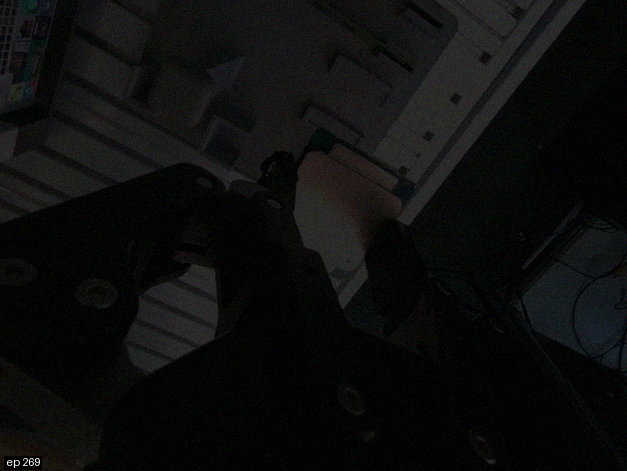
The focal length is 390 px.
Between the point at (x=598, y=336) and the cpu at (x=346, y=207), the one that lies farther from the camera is the point at (x=598, y=336).
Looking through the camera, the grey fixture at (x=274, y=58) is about 327 millimeters away.
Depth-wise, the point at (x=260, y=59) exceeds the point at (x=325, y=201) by 176 millimeters.
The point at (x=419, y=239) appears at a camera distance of 1341 millimeters.
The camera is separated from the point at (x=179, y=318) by 465 millimeters.
